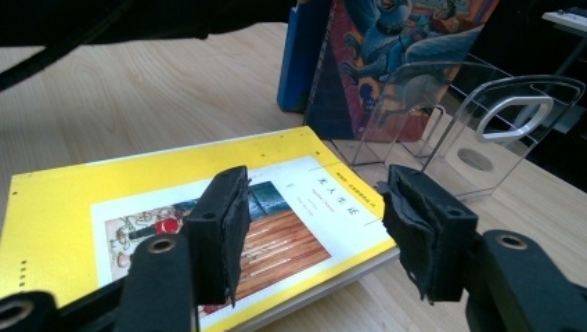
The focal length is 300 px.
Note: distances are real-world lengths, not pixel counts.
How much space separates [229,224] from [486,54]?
1826 mm

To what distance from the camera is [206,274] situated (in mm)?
72

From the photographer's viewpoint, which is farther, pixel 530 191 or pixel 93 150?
pixel 530 191

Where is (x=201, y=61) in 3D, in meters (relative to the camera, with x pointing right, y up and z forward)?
(-0.146, 0.170, 0.483)

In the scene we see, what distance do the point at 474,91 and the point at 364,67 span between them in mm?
136

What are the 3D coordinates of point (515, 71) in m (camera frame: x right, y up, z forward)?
(1.162, 0.499, 1.549)

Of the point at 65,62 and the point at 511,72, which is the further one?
the point at 511,72

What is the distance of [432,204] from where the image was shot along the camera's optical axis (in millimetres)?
78

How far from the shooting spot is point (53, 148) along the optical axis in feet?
0.93

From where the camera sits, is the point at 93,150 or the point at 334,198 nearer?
the point at 334,198

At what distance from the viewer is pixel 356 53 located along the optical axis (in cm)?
31.1

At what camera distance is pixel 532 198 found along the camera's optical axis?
14.31 inches

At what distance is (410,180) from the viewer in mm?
92

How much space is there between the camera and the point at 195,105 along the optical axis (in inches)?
15.10

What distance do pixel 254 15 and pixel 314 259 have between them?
0.21m

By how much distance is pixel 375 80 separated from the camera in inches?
13.29

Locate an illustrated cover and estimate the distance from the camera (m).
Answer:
(374, 57), 0.318 m

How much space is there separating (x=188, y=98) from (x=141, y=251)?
0.36 m

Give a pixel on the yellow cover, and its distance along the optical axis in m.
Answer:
(104, 197), 0.185 m
